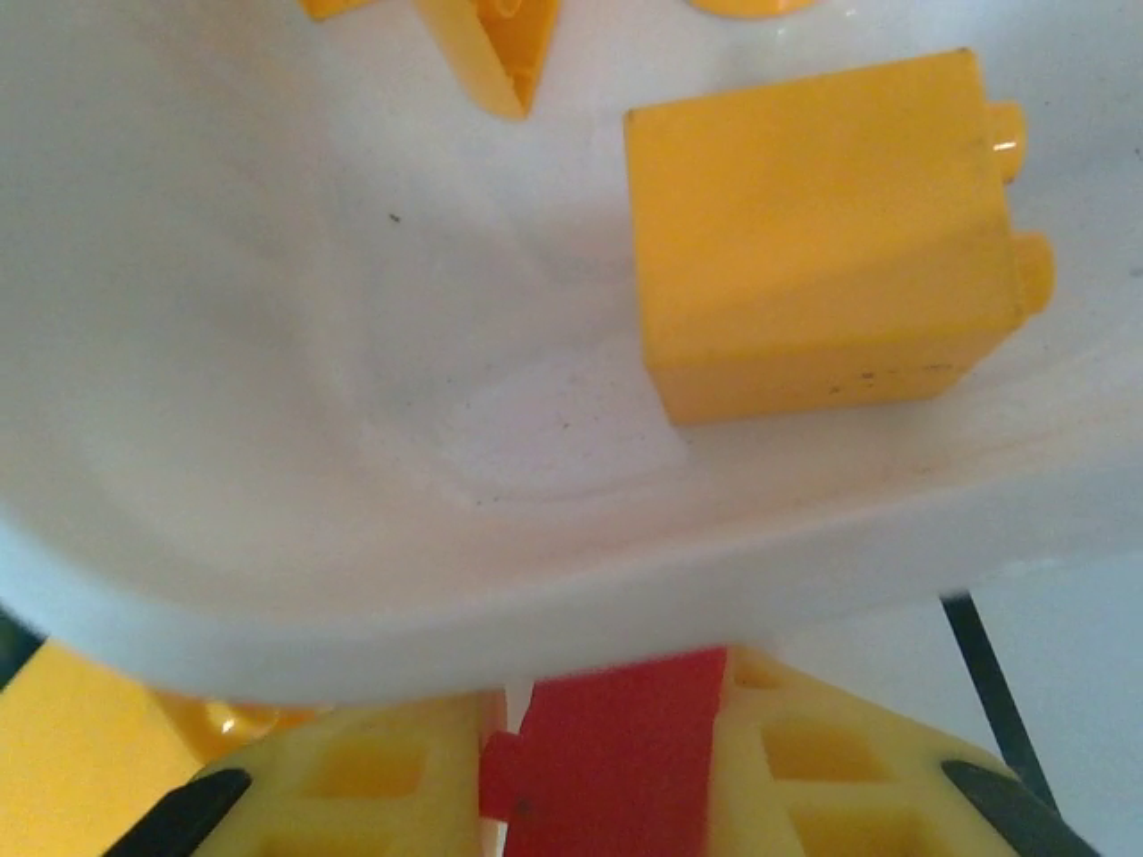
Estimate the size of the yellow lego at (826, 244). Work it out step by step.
Real span ~ 3.9 cm
Edge pixels: (637, 279), (1006, 212)
Apparent span = sqrt((1006 - 637)**2 + (279 - 212)**2) = 375 px
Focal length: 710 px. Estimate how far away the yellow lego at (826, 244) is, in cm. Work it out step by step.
Distance = focal length * real span / apparent span = 710 * 3.9 / 375 = 7.4 cm
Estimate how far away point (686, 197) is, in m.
0.079
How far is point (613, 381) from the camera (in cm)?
11.0
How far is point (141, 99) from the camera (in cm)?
9.6
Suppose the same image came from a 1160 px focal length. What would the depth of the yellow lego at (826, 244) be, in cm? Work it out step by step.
Distance = focal length * real span / apparent span = 1160 * 3.9 / 375 = 12.1 cm
